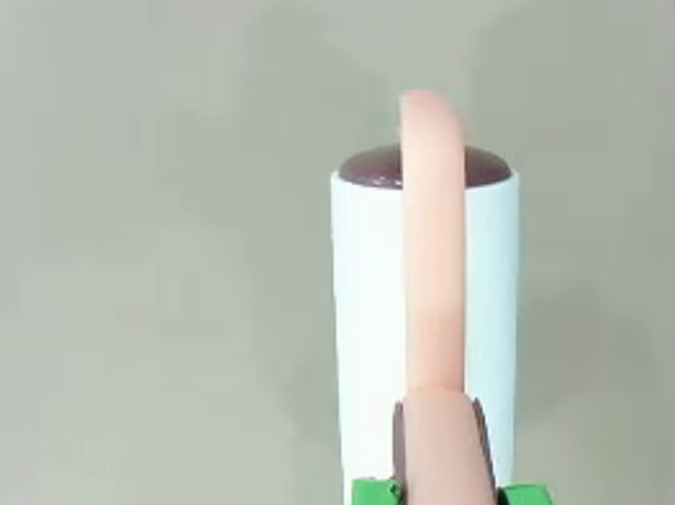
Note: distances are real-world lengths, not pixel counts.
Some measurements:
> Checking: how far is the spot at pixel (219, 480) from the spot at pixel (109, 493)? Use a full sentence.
The 3D distance between the spot at pixel (219, 480) and the spot at pixel (109, 493) comes to 1.9 inches.
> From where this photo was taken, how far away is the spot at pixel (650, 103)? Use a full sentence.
The spot at pixel (650, 103) lies at roughly 11.2 inches from the camera.
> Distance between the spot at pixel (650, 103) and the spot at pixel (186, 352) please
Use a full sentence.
Measured in 3D, the distance from the spot at pixel (650, 103) to the spot at pixel (186, 352) is 7.3 inches.
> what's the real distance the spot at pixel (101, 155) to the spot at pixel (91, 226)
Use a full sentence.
The distance separating the spot at pixel (101, 155) and the spot at pixel (91, 226) is roughly 1.1 inches.
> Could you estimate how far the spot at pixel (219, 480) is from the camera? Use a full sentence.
From where the picture was taken, the spot at pixel (219, 480) is about 13.4 inches away.
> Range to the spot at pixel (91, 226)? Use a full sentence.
The distance from the camera to the spot at pixel (91, 226) comes out to 13.4 inches.
